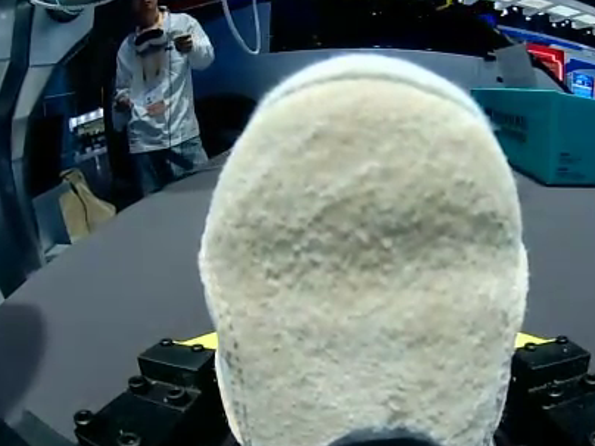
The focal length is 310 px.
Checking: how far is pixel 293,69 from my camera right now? 238.4 centimeters
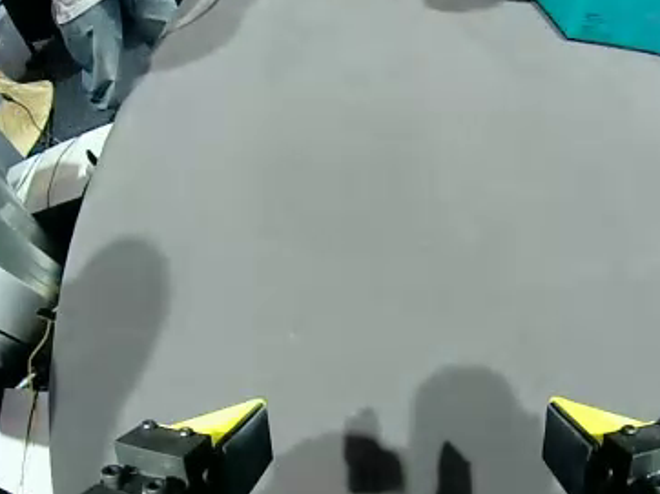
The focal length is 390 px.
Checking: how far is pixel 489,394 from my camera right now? 22.9 centimeters
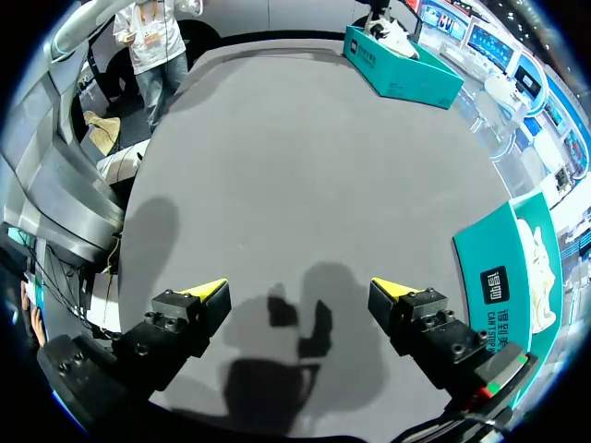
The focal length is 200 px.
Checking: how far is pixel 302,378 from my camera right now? 18.7 centimeters
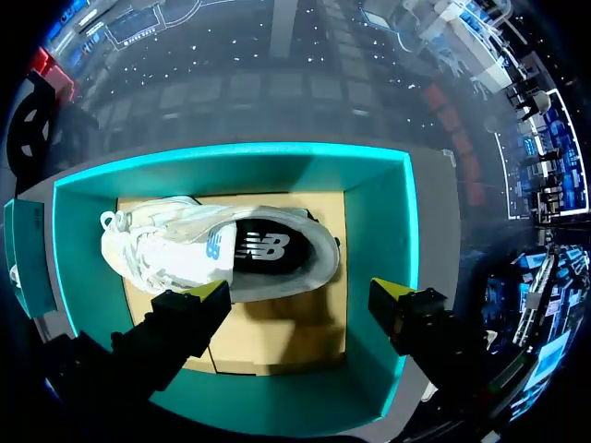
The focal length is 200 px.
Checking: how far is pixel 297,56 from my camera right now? 28.4 centimeters
